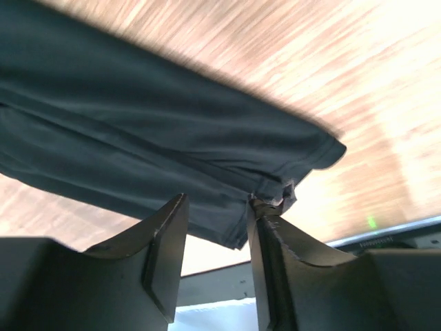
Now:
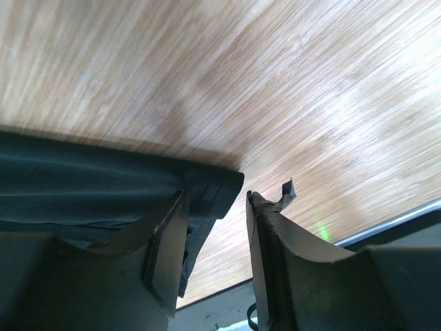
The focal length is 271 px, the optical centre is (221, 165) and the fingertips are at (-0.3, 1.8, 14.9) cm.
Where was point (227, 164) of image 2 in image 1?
[335, 136]
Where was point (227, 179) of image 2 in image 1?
[332, 148]
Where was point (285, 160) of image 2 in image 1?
[378, 142]
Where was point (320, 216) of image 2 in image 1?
[382, 199]
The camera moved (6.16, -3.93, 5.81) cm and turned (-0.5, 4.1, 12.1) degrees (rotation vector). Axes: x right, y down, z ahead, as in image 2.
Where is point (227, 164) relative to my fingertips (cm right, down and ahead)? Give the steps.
Same point in image 1: (335, 136)
Lens distortion: small
Corrected for the turn = (335, 136) rotated by (0.5, -4.1, -12.1) degrees = (305, 114)
Shift in x = 305 - 227 = 78 px
Pixels from centre = 305 - 221 = 84 px
Depth = (focal length · move right - pixels from centre · move ahead) / shift = (271 · 6.16 - 84 · 5.81) / 78 = (1669.36 - 488.04) / 78 = 1181.32 / 78 = 15.1 cm
Right of the camera = (x - centre x) · depth / focal length = (227 - 221) · 15.1 / 271 = 0.3 cm
Down from the camera = (y - centre y) · depth / focal length = (164 - 165) · 15.1 / 271 = -0.1 cm
From the fingertips = (right, down, depth) - fingertips = (0.3, -0.1, 15.1) - (-0.3, 1.8, 14.9) = (0.6, -1.9, 0.2) cm
Between the fingers? no
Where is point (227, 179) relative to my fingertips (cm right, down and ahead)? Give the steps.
Same point in image 1: (332, 148)
Lens distortion: small
Corrected for the turn = (332, 148) rotated by (0.5, -4.1, -12.1) degrees = (304, 126)
Shift in x = 304 - 227 = 77 px
Pixels from centre = 304 - 221 = 83 px
Depth = (focal length · move right - pixels from centre · move ahead) / shift = (271 · 6.16 - 83 · 5.81) / 77 = (1669.36 - 482.23) / 77 = 1187.13 / 77 = 15.4 cm
Right of the camera = (x - centre x) · depth / focal length = (227 - 221) · 15.4 / 271 = 0.3 cm
Down from the camera = (y - centre y) · depth / focal length = (179 - 165) · 15.4 / 271 = 0.8 cm
From the fingertips = (right, down, depth) - fingertips = (0.3, 0.8, 15.4) - (-0.3, 1.8, 14.9) = (0.6, -1.0, 0.5) cm
Between the fingers? maybe
